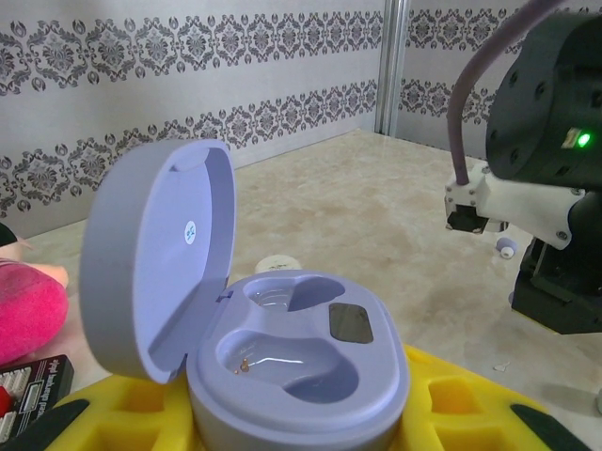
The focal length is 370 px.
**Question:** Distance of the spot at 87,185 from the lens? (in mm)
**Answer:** 493 millimetres

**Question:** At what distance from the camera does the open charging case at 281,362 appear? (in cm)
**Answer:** 6.9 centimetres

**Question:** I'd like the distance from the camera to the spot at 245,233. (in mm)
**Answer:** 464 millimetres

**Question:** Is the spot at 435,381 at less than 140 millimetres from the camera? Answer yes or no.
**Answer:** Yes

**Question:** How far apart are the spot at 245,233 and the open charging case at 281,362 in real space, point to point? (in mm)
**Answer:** 400 millimetres

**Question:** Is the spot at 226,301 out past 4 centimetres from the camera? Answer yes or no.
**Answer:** Yes

